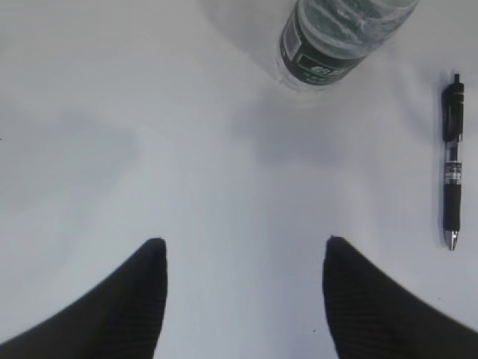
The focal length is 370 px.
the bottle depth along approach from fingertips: 11 cm
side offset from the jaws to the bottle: right: 5 cm
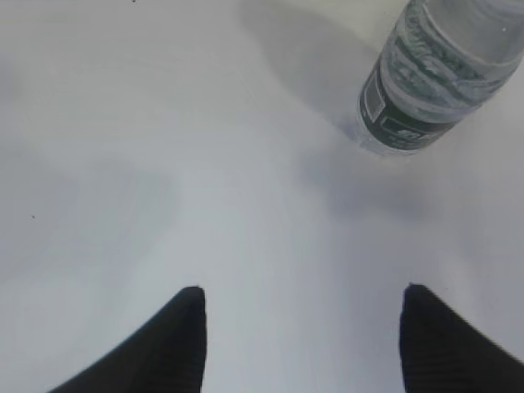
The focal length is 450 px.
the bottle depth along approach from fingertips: 9 cm
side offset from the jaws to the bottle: right: 6 cm
